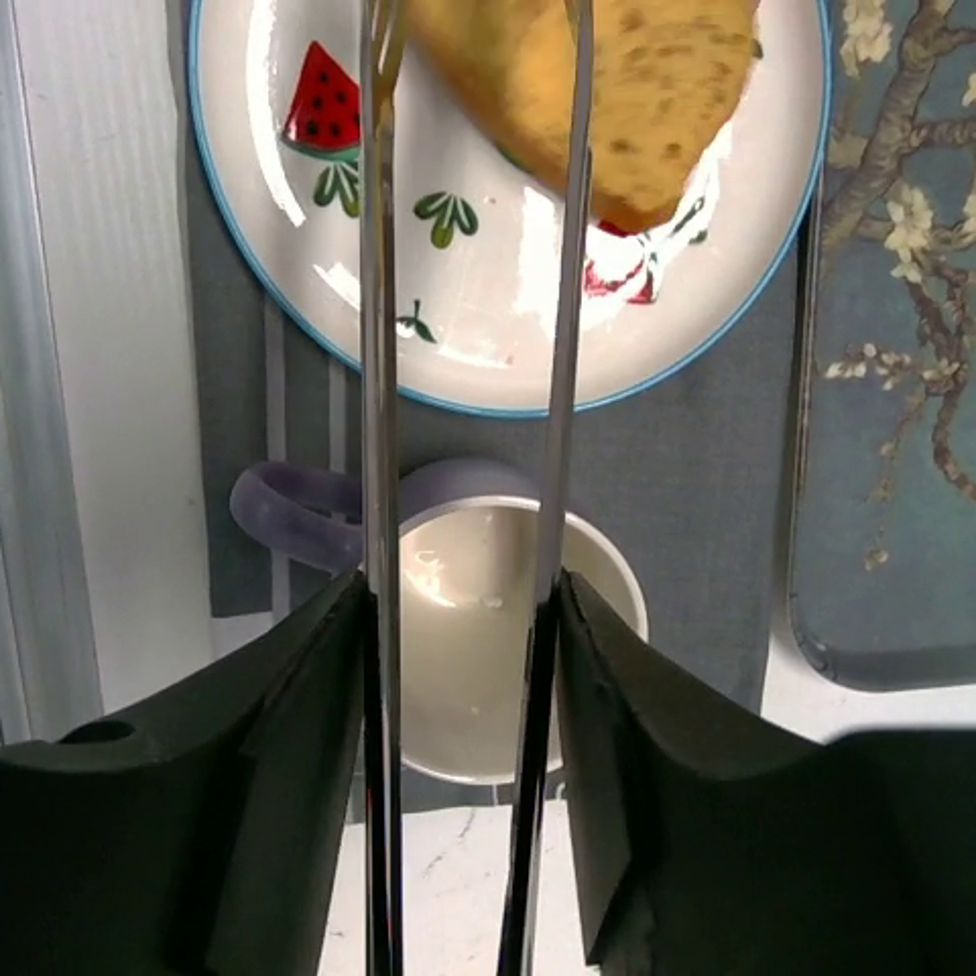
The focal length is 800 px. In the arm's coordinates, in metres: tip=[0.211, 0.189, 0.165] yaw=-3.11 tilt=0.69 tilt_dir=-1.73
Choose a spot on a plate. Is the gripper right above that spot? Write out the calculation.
Plate: at (273, 62)
Where the gripper would land: (437, 515)
Error right in the picture: about -0.044 m
Error up in the picture: about 0.129 m
Picture right, in the arm's axes = (cos(yaw), sin(yaw)) = (cos(-3.11), sin(-3.11)) = (-1.000, -0.032)
Picture up, in the arm's axes = (-sin(yaw), cos(yaw)) = (0.032, -1.000)
Move = error right * picture right + error up * picture up = -0.044 * (-1.000, -0.032) + 0.129 * (0.032, -1.000) = (0.048, -0.128) m
New position = tip + move = (0.211, 0.189) + (0.048, -0.128) = (0.259, 0.061) m
Length of the move = sqrt(0.048^2 + (-0.128)^2) = 0.137 m
Lined up (within 0.02 m)? 0.137 >= 0.02, so no
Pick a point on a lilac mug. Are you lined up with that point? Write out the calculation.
Lilac mug: at (462, 537)
Where the gripper would land: (437, 515)
Error right in the picture: about 0.016 m
Error up in the picture: about -0.030 m
Picture right, in the arm's axes = (cos(yaw), sin(yaw)) = (cos(-3.11), sin(-3.11)) = (-1.000, -0.032)
Picture up, in the arm's axes = (-sin(yaw), cos(yaw)) = (0.032, -1.000)
Move = error right * picture right + error up * picture up = 0.016 * (-1.000, -0.032) + (-0.030) * (0.032, -1.000) = (-0.017, 0.029) m
New position = tip + move = (0.211, 0.189) + (-0.017, 0.029) = (0.194, 0.218) m
Length of the move = sqrt((-0.017)^2 + 0.029^2) = 0.034 m
Lined up (within 0.02 m)? 0.034 >= 0.02, so no
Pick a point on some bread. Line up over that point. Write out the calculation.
Bread: at (674, 59)
Where the gripper would land: (437, 515)
Error right in the picture: about 0.078 m
Error up in the picture: about 0.129 m
Picture right, in the arm's axes = (cos(yaw), sin(yaw)) = (cos(-3.11), sin(-3.11)) = (-1.000, -0.032)
Picture up, in the arm's axes = (-sin(yaw), cos(yaw)) = (0.032, -1.000)
Move = error right * picture right + error up * picture up = 0.078 * (-1.000, -0.032) + 0.129 * (0.032, -1.000) = (-0.074, -0.131) m
New position = tip + move = (0.211, 0.189) + (-0.074, -0.131) = (0.137, 0.058) m
Length of the move = sqrt((-0.074)^2 + (-0.131)^2) = 0.150 m
Lined up already (within 0.02 m)? 0.150 >= 0.02, so no
